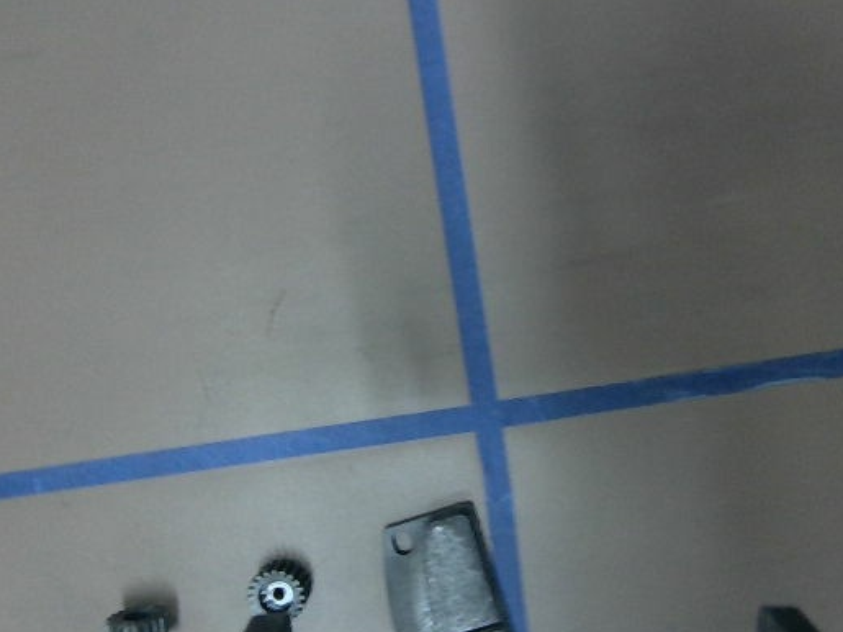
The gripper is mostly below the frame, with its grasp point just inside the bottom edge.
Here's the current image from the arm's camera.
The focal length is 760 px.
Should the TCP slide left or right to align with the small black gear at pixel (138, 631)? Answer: left
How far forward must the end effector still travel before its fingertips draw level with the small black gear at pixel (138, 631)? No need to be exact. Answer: 4 inches
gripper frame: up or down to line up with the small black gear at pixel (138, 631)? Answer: down
